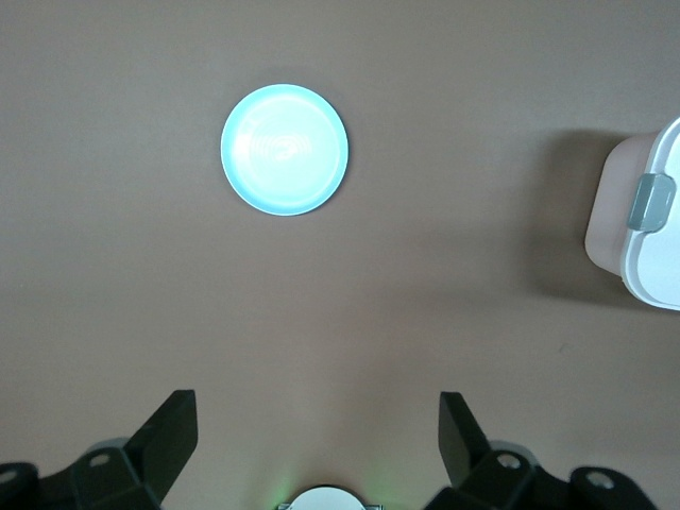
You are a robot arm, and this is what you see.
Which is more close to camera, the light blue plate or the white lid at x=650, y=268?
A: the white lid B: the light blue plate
A
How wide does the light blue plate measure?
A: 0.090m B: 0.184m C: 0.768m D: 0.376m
B
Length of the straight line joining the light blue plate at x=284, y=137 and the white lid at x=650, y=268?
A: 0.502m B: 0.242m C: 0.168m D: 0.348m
A
